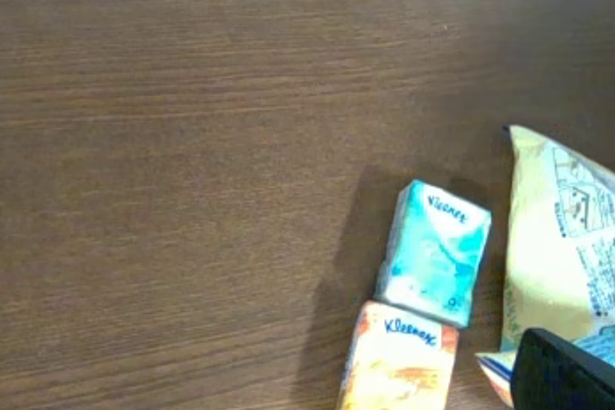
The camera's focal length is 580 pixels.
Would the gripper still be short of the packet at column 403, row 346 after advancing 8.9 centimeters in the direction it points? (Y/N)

Y

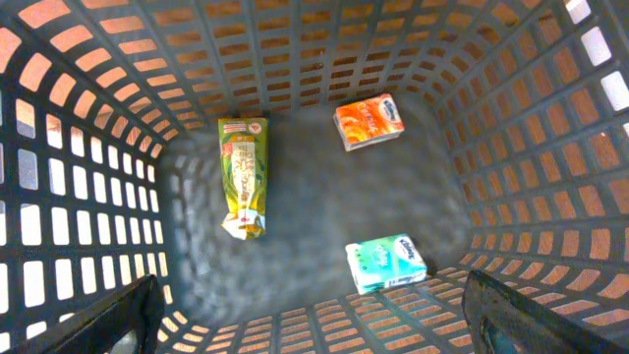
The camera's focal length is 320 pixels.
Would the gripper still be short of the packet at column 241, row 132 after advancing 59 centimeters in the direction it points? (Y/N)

N

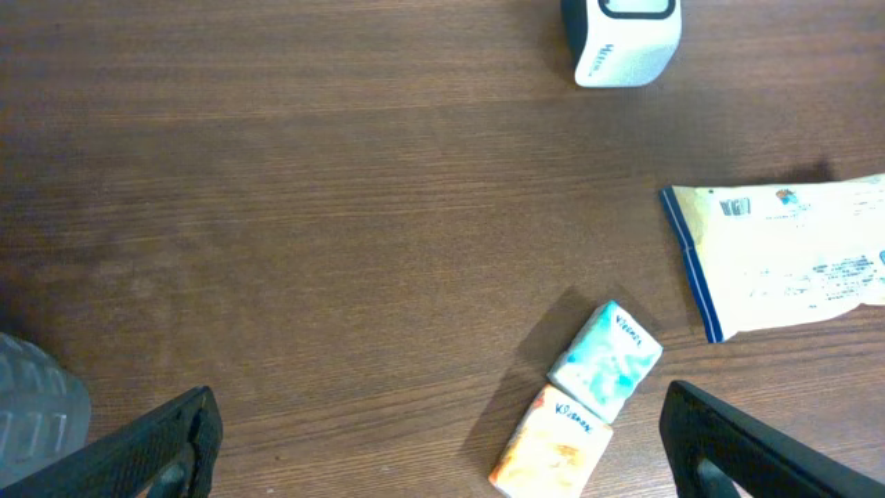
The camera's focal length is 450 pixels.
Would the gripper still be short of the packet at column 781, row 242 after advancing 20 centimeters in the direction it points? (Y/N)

Y

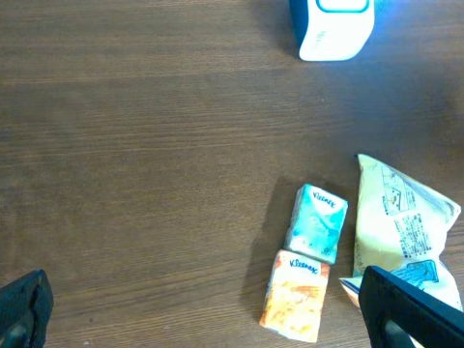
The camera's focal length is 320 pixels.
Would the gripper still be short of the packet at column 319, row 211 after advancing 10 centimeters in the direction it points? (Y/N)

Y

